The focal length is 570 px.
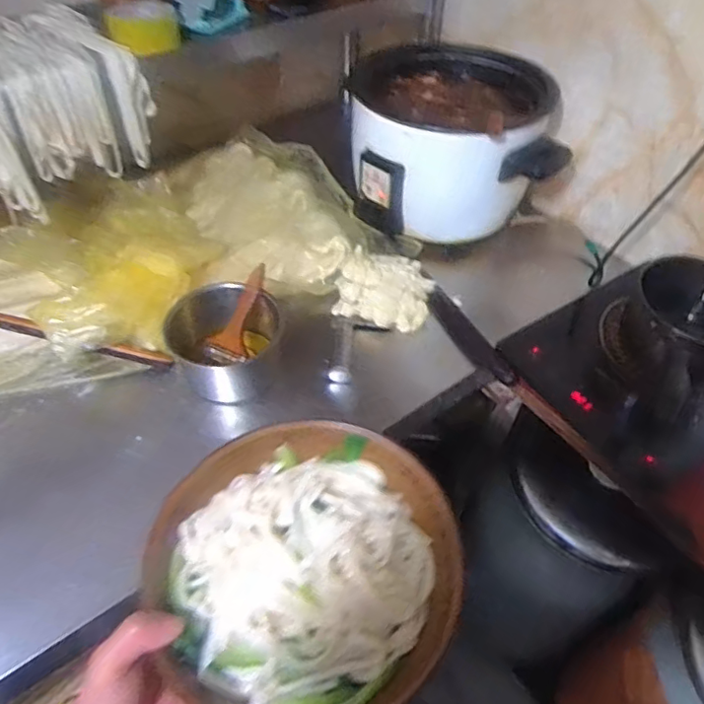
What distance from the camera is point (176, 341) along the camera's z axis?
740 mm

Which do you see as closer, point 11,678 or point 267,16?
point 11,678

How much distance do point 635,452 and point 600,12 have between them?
0.626 meters

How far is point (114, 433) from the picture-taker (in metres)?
0.757

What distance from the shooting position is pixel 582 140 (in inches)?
36.12

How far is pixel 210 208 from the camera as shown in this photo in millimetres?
948

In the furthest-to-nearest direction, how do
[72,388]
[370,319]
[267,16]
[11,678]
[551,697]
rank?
[551,697], [267,16], [370,319], [72,388], [11,678]

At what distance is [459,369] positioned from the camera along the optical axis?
81.6 cm

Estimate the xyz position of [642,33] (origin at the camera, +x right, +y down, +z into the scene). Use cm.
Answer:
(39.9, -43.8, 78.2)

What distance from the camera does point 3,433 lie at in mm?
705

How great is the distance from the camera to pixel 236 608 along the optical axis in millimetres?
370

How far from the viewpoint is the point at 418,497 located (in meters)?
0.415

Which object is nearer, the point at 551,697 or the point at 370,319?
the point at 370,319

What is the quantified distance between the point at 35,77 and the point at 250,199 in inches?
14.35

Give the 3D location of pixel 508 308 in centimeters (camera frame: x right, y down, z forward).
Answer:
(24.6, -6.9, 89.7)

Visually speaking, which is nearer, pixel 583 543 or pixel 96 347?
pixel 96 347

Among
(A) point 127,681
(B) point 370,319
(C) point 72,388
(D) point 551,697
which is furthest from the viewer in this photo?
(D) point 551,697

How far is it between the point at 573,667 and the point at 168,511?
1.035 metres

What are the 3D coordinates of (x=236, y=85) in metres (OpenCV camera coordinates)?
(-0.214, -0.493, 1.052)

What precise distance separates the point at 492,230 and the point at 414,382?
0.298 meters

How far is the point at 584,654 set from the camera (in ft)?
3.619

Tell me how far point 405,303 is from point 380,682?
21.96 inches

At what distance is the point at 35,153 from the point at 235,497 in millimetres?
545
